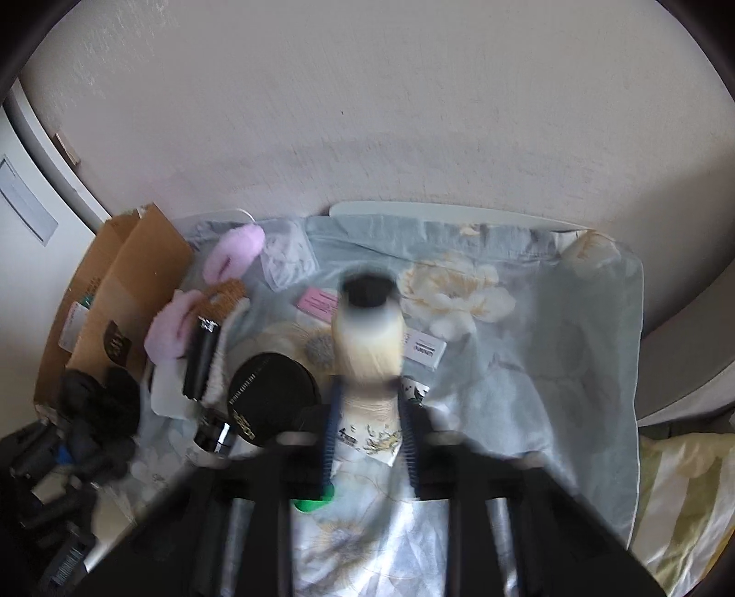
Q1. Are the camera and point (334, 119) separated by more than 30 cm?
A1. nope

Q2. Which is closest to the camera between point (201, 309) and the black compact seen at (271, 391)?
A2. Between point (201, 309) and the black compact seen at (271, 391), the lens is nearest to the black compact seen at (271, 391).

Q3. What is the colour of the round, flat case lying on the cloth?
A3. Black

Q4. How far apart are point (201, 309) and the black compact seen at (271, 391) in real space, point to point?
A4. The black compact seen at (271, 391) lies at a distance from point (201, 309) of about 10.5 cm.

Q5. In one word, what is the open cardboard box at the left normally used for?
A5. Storage

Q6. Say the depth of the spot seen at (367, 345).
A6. Measured from the camera, the spot seen at (367, 345) is 11.8 cm away.

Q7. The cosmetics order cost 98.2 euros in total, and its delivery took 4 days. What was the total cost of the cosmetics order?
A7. 98.2 euros

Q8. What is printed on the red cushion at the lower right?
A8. The cushion is not red; it has green, white and yellow stripes.

